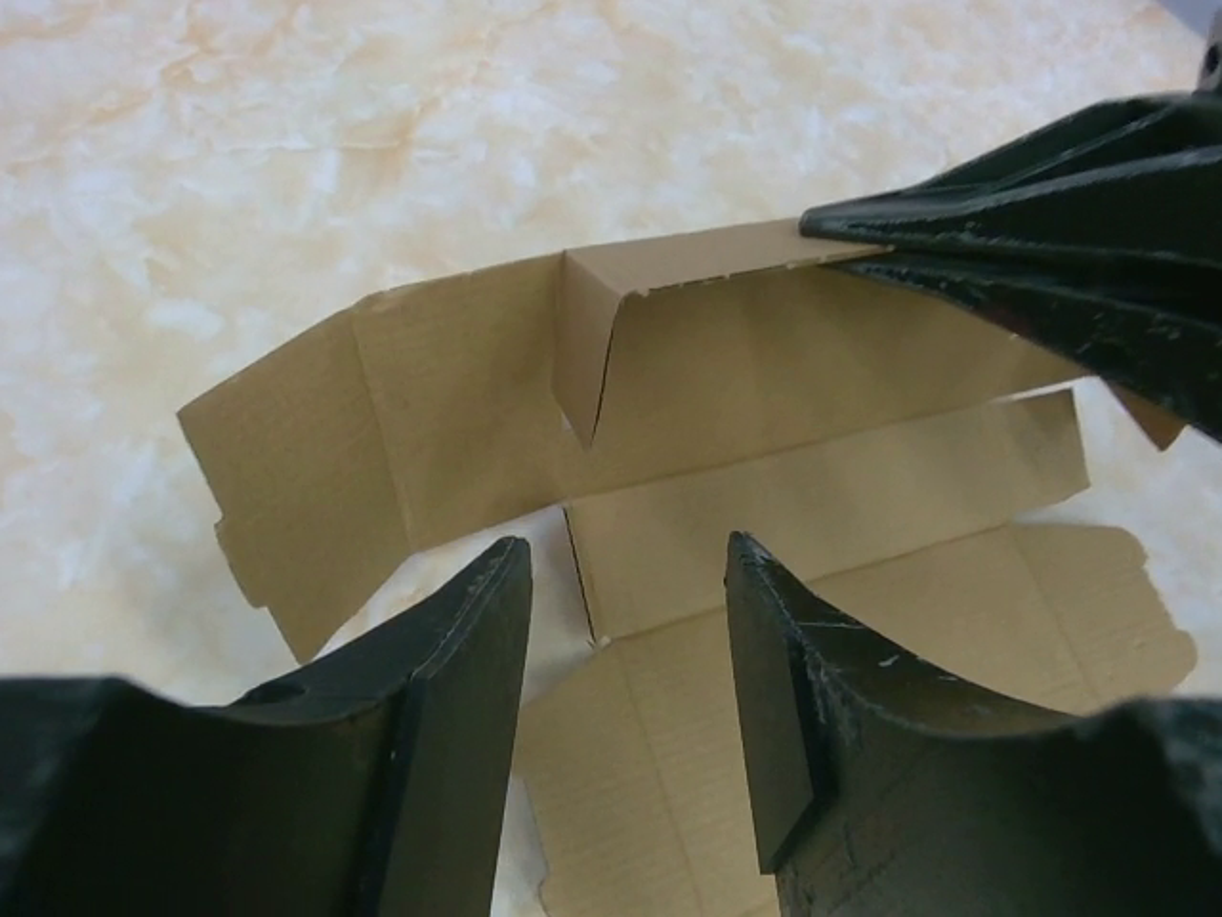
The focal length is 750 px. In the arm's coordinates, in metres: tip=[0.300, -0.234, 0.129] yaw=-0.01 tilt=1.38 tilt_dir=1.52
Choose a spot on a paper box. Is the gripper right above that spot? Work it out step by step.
Paper box: pixel (684, 390)
Spot straight below the gripper: (562, 677)
Gap right in the picture ≈ 0.029 m
Gap up in the picture ≈ 0.081 m
Picture right, in the arm's axes = (cos(yaw), sin(yaw)) = (cos(-0.01), sin(-0.01)) = (1.000, -0.010)
Picture up, in the arm's axes = (-sin(yaw), cos(yaw)) = (0.010, 1.000)
Move = gap right × picture right + gap up × picture up = 0.029 × (1.000, -0.010) + 0.081 × (0.010, 1.000) = (0.030, 0.081) m
Target = tip + move = (0.300, -0.234) + (0.030, 0.081) = (0.330, -0.153) m
Distance to move = √(0.030² + 0.081²) = 0.086 m
Lined up (within 0.02 m)? 0.086 ≥ 0.02, so no
